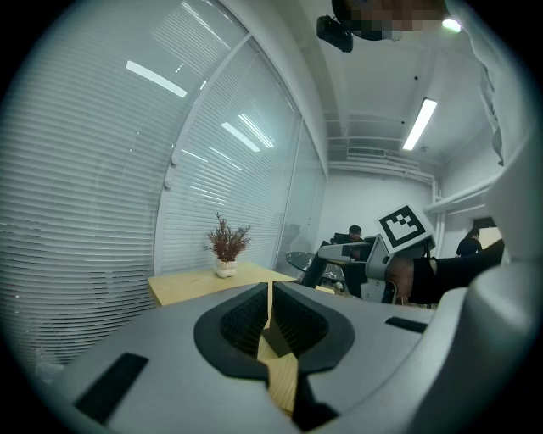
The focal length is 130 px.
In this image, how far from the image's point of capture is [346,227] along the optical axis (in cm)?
291.3

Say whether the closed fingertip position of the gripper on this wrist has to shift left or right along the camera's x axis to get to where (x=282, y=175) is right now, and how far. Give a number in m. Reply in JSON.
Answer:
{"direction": "right", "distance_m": 0.096}

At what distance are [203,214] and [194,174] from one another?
0.653 ft

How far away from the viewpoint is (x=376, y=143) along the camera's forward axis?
2335 millimetres

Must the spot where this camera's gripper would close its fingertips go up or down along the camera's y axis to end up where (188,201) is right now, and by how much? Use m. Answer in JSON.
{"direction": "up", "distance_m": 0.126}

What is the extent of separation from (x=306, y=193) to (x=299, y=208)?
1.053 feet

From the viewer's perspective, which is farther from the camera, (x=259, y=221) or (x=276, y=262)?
(x=276, y=262)

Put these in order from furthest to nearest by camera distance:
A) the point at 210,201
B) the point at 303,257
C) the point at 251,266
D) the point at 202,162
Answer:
the point at 303,257
the point at 251,266
the point at 210,201
the point at 202,162

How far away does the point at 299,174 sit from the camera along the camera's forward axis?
5.064 feet

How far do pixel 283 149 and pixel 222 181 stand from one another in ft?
2.574

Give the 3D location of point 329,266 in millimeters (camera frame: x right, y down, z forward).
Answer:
(529, 448, 1062)

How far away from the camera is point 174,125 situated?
0.390 metres

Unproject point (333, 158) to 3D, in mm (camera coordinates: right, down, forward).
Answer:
(1649, -1550, 3009)

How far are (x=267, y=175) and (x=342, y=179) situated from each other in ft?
9.718

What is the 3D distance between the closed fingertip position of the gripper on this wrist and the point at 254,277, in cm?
58.1

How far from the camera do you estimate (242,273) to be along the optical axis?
642mm

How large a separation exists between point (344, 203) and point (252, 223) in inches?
115.72

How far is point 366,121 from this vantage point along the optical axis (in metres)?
1.930

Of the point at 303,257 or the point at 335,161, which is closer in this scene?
the point at 303,257

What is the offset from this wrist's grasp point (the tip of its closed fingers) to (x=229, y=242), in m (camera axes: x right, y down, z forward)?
(-0.193, 0.059, 0.436)

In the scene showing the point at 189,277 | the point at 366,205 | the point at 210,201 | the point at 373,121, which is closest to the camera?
the point at 189,277

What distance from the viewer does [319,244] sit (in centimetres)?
309.4

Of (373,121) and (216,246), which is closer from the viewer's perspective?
(216,246)

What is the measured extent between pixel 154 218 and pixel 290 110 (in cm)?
157.2

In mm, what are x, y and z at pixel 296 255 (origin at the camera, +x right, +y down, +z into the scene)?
(266, 404, 1308)

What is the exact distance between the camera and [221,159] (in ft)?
2.041

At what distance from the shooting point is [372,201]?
273.5cm
